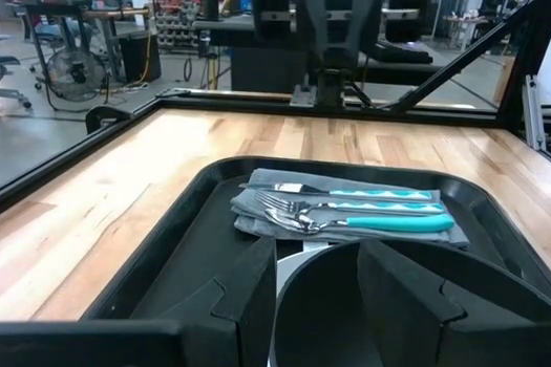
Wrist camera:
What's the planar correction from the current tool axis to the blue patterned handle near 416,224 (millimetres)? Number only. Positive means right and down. 121, 95
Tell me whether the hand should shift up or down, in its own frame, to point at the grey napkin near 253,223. down
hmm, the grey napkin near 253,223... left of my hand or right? left
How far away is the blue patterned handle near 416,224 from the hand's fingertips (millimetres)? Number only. 269
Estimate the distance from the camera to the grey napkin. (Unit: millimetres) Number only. 363
